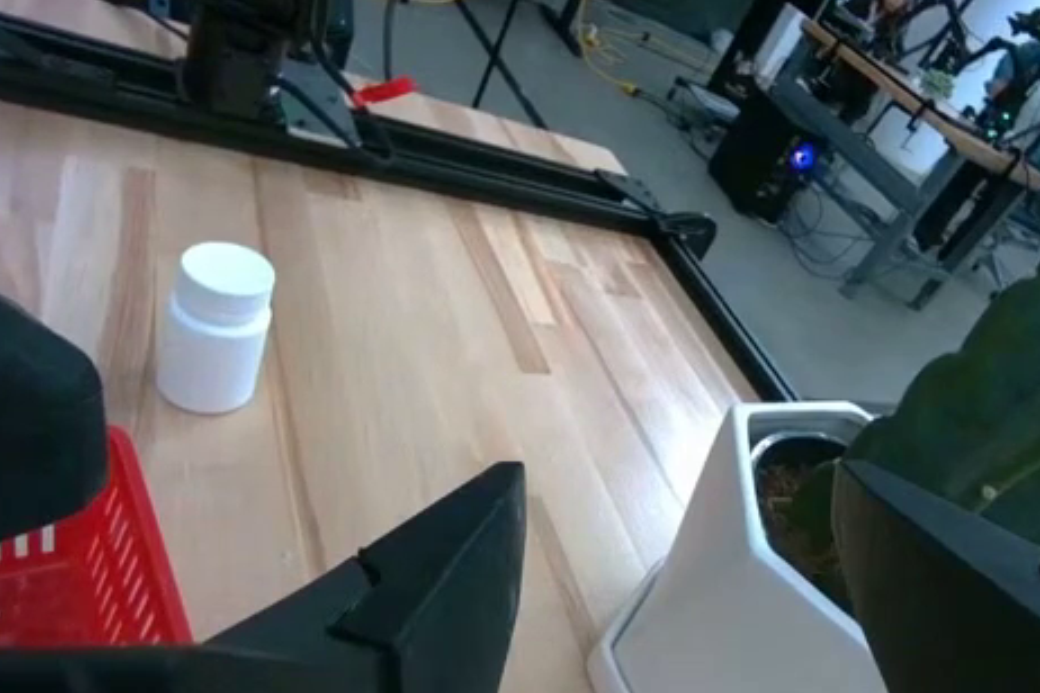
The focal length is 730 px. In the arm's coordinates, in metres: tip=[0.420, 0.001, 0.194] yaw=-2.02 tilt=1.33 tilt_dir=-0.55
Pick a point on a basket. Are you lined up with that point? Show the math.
Basket: pixel (70, 586)
Going straight down, the gripper lands: below the picture
Error right in the picture ≈ -0.137 m
Error up in the picture ≈ 0.083 m
Picture right, in the arm's axes = (cos(yaw), sin(yaw)) = (cos(-2.02), sin(-2.02)) = (-0.434, -0.901)
Picture up, in the arm's axes = (-sin(yaw), cos(yaw)) = (0.901, -0.434)
Move = error right · picture right + error up · picture up = -0.137 · (-0.434, -0.901) + 0.083 · (0.901, -0.434) = (0.134, 0.087) m
Goal = tip + move = (0.420, 0.001) + (0.134, 0.087) = (0.554, 0.088) m
Length of the move = √(0.134² + 0.087²) = 0.160 m
Lined up (within 0.02 m)? 0.160 ≥ 0.02, so no
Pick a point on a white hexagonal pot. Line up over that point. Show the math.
White hexagonal pot: pixel (739, 687)
Going straight down, the gripper lands: below the picture
Error right in the picture ≈ 0.087 m
Error up in the picture ≈ 0.064 m
Picture right, in the arm's axes = (cos(yaw), sin(yaw)) = (cos(-2.02), sin(-2.02)) = (-0.434, -0.901)
Picture up, in the arm's axes = (-sin(yaw), cos(yaw)) = (0.901, -0.434)
Move = error right · picture right + error up · picture up = 0.087 · (-0.434, -0.901) + 0.064 · (0.901, -0.434) = (0.020, -0.106) m
Goal = tip + move = (0.420, 0.001) + (0.020, -0.106) = (0.440, -0.105) m
Length of the move = √(0.020² + (-0.106)²) = 0.108 m
Lined up before moving (within 0.02 m)? 0.108 ≥ 0.02, so no
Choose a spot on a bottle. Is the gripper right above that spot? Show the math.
Bottle: pixel (219, 304)
Going straight down, the gripper lands: below the picture
Error right in the picture ≈ -0.136 m
Error up in the picture ≈ 0.180 m
Picture right, in the arm's axes = (cos(yaw), sin(yaw)) = (cos(-2.02), sin(-2.02)) = (-0.434, -0.901)
Picture up, in the arm's axes = (-sin(yaw), cos(yaw)) = (0.901, -0.434)
Move = error right · picture right + error up · picture up = -0.136 · (-0.434, -0.901) + 0.180 · (0.901, -0.434) = (0.221, 0.044) m
Goal = tip + move = (0.420, 0.001) + (0.221, 0.044) = (0.641, 0.045) m
Length of the move = √(0.221² + 0.044²) = 0.225 m
Lined up (within 0.02 m)? 0.225 ≥ 0.02, so no
